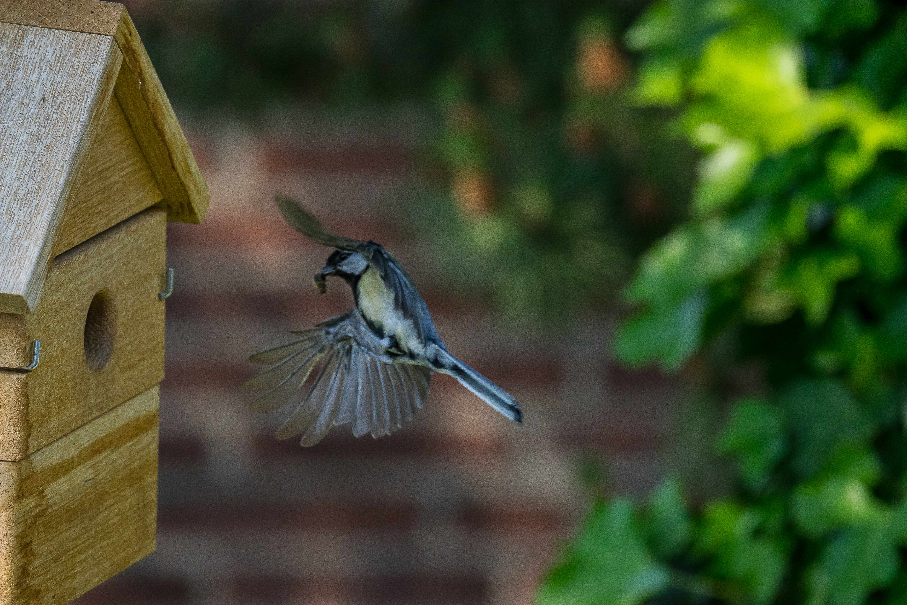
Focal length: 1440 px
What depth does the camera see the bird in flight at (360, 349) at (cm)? 63.8 cm
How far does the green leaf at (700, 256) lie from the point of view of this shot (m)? 0.897 m
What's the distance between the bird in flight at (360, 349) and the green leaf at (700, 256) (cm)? 32.8 cm
